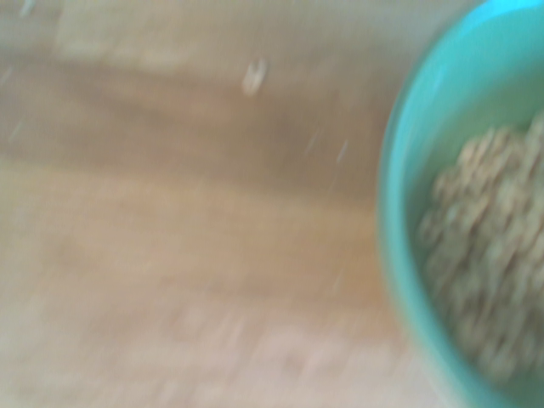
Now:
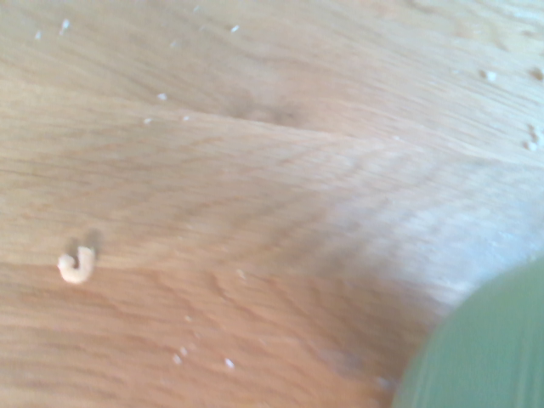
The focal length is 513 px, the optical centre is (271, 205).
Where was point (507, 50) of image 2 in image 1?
out of view
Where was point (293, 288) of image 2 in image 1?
[396, 94]
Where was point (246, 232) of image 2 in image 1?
[365, 57]
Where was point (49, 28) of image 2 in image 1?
out of view
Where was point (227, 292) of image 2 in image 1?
[351, 92]
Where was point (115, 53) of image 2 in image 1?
out of view
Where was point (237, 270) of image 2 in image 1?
[358, 80]
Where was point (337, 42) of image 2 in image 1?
out of view
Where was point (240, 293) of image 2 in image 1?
[360, 94]
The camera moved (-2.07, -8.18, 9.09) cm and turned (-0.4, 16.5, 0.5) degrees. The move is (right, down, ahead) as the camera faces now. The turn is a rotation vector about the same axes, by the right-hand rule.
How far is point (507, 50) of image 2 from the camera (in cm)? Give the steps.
Match in image 1: out of view, so can't triangulate
Depth by eye ≈ 22.1 cm
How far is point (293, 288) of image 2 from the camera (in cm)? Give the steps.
Match in image 1: (396, 94)
Lens distortion: small
With the camera's turn undone = (396, 94) rotated by (0.4, -16.5, -0.5) degrees = (245, 93)
Disparity in y = 93 - 288 = -195 px
Pixels from centre = 93 - 205 = -112 px
Depth = (focal length · move down - pixels from centre · move ahead) / disparity = (513 · (-8.18) - (-112) · 9.09) / (-195) = (-4196.34 - (-1018.08)) / (-195) = -3178.26 / (-195) = 16.3 cm
